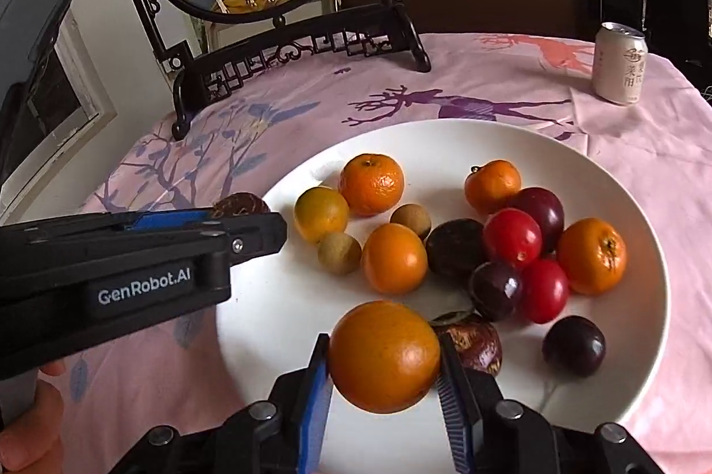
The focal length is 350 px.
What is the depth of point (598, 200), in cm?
19.7
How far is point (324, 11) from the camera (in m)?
1.008
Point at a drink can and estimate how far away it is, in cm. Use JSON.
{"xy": [620, 54], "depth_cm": 27.4}
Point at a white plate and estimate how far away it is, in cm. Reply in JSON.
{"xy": [284, 300], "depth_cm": 20.6}
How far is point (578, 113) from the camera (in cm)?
30.5
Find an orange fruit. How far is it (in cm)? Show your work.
Pixel: (384, 350)
Edge pixels: (338, 323), (426, 391)
Size in pixels = √((426 - 338)² + (391 - 323)²) = 111 px
True size ≈ 3.5 cm
Distance from the camera = focal length × true size / size in pixels = 350 × 3.5 / 111 = 11.0 cm
